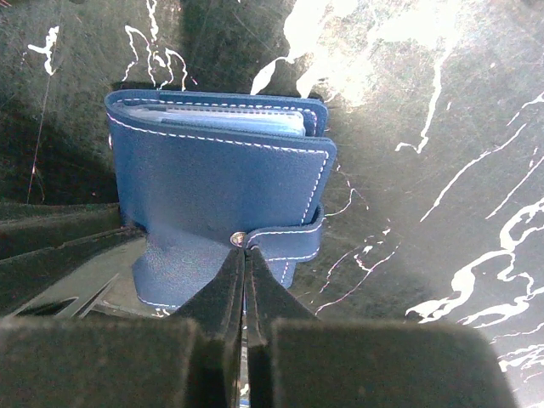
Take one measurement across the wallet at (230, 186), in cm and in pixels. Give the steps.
Real size ≈ 8.1 cm
Edges: (119, 203), (328, 173)
Size in pixels = √((328 − 119)² + (203 − 173)²) = 211 px
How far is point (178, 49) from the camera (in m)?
0.12
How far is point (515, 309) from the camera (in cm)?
21.7
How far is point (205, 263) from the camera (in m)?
0.16
